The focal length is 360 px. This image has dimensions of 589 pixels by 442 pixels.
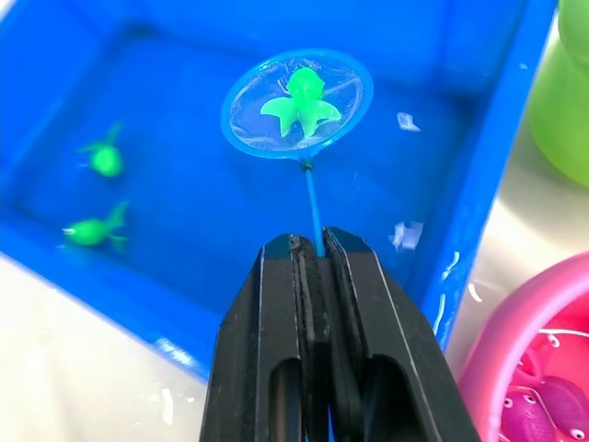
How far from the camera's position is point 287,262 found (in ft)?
0.239

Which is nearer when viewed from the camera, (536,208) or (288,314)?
(288,314)

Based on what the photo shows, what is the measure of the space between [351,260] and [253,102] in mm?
134

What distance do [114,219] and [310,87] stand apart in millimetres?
144

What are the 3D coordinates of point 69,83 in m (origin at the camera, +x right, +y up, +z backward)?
(-0.164, 0.098, -0.258)

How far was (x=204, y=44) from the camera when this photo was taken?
26.1 centimetres

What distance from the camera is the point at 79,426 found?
210mm

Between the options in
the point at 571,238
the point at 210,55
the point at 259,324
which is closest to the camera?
the point at 259,324

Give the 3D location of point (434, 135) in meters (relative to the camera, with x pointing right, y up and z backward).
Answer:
(0.078, 0.047, -0.203)

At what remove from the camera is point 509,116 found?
0.425 ft

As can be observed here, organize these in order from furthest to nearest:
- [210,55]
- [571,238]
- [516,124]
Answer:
1. [210,55]
2. [571,238]
3. [516,124]

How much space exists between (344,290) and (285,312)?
12 millimetres

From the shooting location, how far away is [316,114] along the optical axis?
17.3 cm

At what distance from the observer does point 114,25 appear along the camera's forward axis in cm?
27.4

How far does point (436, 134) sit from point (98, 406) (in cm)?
25.3

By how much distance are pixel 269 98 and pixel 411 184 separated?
89mm

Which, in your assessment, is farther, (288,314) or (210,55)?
(210,55)

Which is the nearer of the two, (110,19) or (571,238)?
(571,238)

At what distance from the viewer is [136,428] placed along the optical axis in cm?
20.2

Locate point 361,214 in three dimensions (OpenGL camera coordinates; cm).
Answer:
(3.5, 0.3, -19.7)

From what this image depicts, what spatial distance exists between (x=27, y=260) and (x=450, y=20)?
218 mm

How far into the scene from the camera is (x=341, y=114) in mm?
170

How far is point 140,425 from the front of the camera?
0.202m
